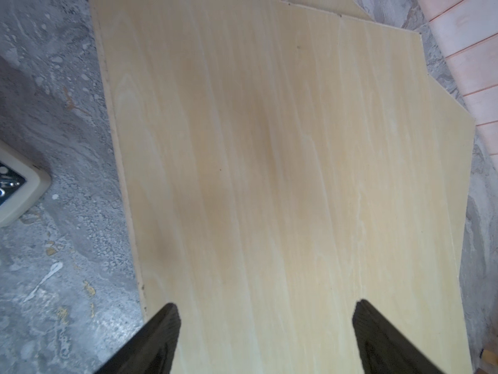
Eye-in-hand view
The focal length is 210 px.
Align with the top board at x=280, y=146: left or right?
a. left
b. right
-> b
Is the top board at x=280, y=146 beyond where the jaws end up after a 7 cm advance along their pointing direction?
a. No
b. Yes
-> b
Along the hand's up/down axis, how far is the top board at x=280, y=146 from the gripper's pointing line?
a. up by 4.6 cm
b. down by 4.6 cm
-> a
